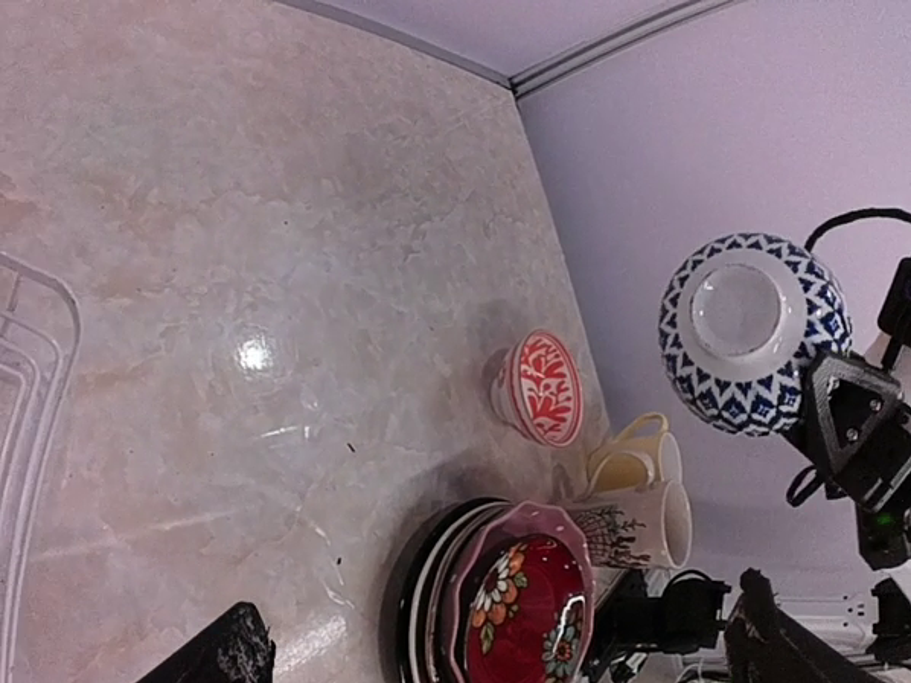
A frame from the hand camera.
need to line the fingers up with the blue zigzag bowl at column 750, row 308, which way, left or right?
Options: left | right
right
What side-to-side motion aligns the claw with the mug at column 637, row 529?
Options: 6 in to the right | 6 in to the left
6 in to the right
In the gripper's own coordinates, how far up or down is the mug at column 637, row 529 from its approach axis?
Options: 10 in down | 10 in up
10 in down
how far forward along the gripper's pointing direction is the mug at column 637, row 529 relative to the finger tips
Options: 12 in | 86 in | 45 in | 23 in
12 in
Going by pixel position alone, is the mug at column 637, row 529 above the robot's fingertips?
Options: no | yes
yes
